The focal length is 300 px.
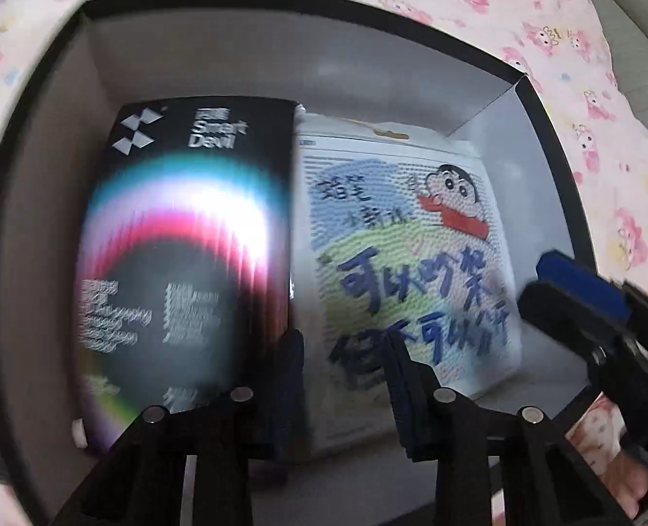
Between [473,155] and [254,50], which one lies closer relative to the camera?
[254,50]

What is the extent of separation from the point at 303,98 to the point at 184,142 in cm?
9.6

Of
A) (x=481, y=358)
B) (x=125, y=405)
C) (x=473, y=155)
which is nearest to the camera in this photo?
(x=125, y=405)

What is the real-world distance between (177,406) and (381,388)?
0.344 feet

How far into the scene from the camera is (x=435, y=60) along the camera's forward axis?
15.8 cm

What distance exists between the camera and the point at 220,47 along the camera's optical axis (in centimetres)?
13.3

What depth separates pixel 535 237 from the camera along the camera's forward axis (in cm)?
17.5

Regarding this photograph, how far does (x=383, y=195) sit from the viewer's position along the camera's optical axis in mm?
172

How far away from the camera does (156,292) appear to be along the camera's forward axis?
0.122m

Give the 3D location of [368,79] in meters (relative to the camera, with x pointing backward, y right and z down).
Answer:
(-0.178, 0.030, -0.128)

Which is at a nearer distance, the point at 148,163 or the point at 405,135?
the point at 148,163

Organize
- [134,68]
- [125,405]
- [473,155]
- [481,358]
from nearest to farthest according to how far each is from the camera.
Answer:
1. [125,405]
2. [134,68]
3. [481,358]
4. [473,155]

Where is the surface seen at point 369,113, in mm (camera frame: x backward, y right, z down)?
(-215, 35, -120)

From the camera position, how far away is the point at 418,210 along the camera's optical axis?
178 millimetres

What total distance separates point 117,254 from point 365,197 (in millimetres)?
137

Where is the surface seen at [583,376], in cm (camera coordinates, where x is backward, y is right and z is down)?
(-12.8, 16.8, 7.5)

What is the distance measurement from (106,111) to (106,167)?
0.048 m

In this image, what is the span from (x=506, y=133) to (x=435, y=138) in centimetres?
6.0

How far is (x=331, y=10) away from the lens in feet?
0.391

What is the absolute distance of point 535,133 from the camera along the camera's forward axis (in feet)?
0.531

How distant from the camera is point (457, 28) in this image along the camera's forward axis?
30.3cm

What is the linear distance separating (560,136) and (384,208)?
12.93 inches

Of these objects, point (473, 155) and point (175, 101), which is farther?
point (473, 155)
